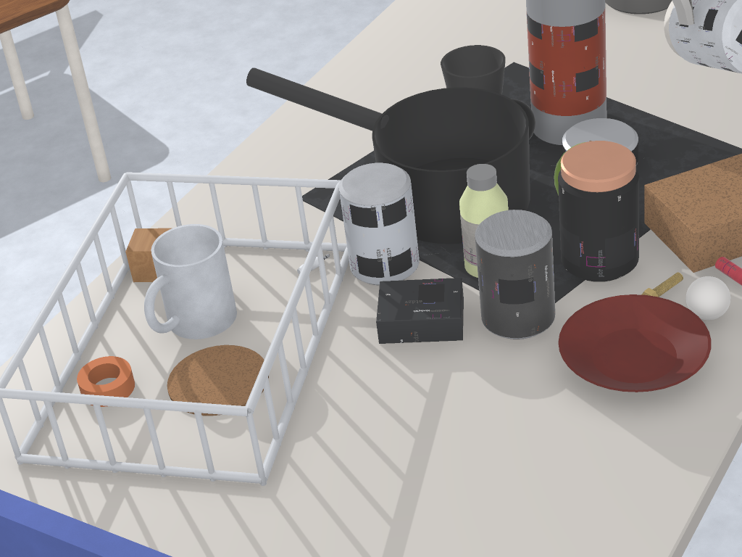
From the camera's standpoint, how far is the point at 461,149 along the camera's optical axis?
1.763 metres

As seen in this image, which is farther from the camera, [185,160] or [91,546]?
[185,160]

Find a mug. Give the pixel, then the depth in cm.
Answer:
(192, 286), 152.3 cm

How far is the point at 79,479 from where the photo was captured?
55.85 inches

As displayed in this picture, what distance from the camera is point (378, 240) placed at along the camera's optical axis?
61.45 inches

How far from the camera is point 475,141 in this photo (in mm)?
1752

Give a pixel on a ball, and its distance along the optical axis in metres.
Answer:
[708, 297], 1.476 metres

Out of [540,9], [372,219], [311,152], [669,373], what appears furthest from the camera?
[311,152]

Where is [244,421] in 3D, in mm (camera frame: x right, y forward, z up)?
(-121, 1458, -137)

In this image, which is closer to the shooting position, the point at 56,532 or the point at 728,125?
the point at 56,532

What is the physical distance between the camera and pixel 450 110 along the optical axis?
173.4 centimetres

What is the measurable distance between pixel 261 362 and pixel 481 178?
0.286 metres

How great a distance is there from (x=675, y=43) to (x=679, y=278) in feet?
0.951

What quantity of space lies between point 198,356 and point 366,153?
39.2 cm

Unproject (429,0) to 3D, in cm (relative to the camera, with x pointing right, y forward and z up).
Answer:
(8.0, 209.9, 38.2)

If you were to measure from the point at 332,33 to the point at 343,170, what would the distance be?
83.01 inches

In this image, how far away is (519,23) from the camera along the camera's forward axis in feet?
6.627

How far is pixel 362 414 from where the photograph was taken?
144.9 cm

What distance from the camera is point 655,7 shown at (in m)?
1.996
